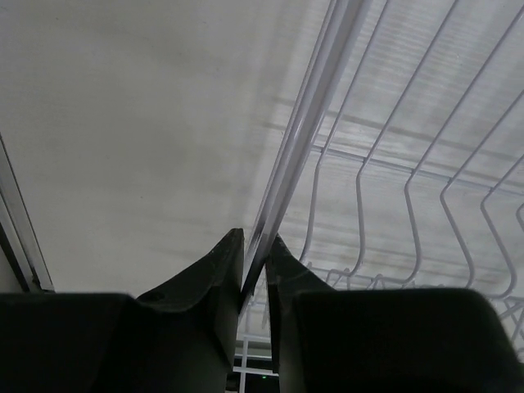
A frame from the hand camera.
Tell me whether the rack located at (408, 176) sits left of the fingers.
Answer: No
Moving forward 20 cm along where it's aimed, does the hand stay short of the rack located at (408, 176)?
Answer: No
